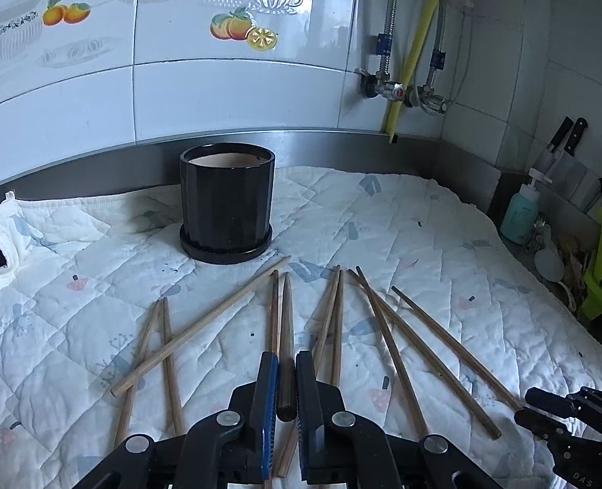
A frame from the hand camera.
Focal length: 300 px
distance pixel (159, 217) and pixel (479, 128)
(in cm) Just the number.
66.9
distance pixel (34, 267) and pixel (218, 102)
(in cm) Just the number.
33.0
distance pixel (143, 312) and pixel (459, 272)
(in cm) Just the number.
38.4
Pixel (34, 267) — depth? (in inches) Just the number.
10.4
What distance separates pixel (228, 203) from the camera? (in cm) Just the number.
29.3
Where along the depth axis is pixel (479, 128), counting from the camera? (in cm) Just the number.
56.4
